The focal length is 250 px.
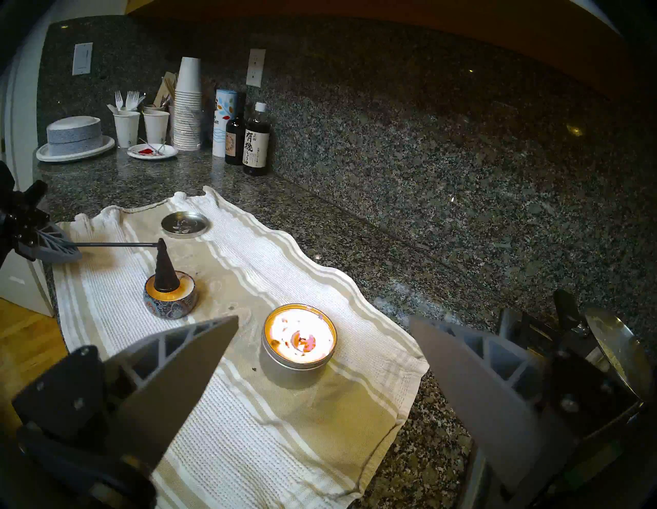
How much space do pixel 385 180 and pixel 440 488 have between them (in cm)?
56.4

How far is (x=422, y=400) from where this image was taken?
281 millimetres

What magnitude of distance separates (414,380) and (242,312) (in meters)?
0.234

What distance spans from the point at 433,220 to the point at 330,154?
31.3cm

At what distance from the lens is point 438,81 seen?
17.60 inches

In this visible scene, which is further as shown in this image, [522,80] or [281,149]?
[281,149]

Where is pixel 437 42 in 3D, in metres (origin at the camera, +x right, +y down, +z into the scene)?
(0.225, -0.416, 0.418)

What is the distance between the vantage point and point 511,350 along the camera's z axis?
65 mm

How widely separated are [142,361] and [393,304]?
0.394m

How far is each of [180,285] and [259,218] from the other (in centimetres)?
28.0

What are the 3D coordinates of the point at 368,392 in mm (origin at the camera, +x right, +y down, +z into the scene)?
(50, 158, 270)

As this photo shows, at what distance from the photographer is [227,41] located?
0.721 meters

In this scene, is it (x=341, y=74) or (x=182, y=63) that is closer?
(x=341, y=74)

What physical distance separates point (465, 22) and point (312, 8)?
357 millimetres

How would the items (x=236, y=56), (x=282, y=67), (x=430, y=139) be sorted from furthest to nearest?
1. (x=236, y=56)
2. (x=282, y=67)
3. (x=430, y=139)

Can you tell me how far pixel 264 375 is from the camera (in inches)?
10.32

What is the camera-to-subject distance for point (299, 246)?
1.618ft

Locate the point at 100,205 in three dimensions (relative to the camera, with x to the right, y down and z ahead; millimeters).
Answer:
(-453, -96, 439)

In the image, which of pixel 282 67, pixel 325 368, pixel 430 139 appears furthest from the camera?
pixel 282 67

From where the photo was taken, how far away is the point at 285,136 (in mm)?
718

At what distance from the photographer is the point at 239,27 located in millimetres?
673

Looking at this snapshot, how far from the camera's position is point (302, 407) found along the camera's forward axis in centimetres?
24.4

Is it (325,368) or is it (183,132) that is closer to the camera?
(325,368)
